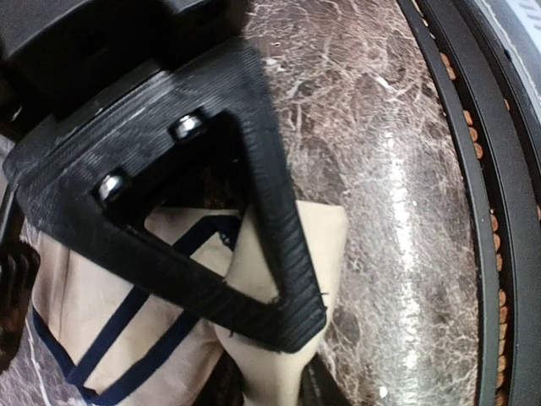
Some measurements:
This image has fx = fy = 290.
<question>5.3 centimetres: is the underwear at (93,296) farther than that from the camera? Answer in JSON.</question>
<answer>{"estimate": true}</answer>
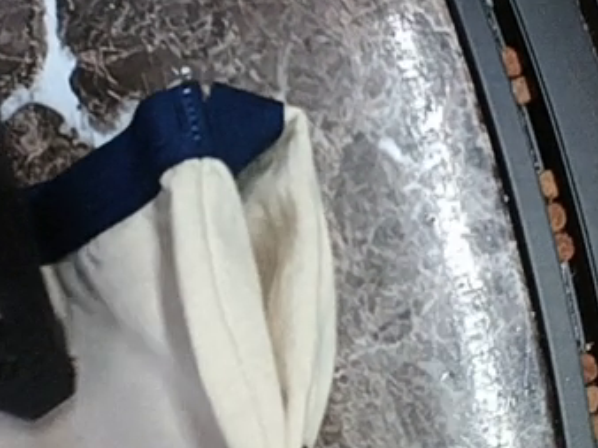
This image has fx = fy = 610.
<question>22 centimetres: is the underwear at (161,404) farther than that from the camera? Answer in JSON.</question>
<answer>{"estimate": false}</answer>
